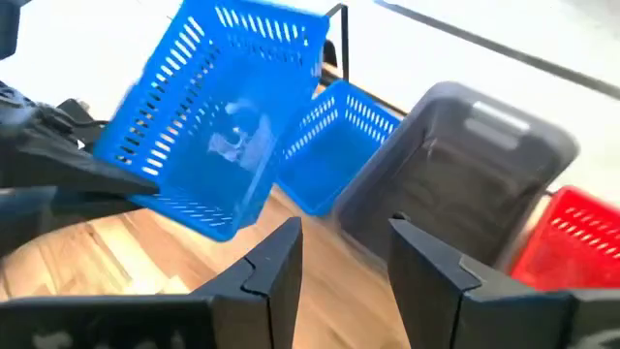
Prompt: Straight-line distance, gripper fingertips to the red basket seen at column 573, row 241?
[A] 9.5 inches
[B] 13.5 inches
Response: B

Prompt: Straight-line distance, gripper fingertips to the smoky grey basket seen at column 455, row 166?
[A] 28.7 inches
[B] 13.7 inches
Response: B

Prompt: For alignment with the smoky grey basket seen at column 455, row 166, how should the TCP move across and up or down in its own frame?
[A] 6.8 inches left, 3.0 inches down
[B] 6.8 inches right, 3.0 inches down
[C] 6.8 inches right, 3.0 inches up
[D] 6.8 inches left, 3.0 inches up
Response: B

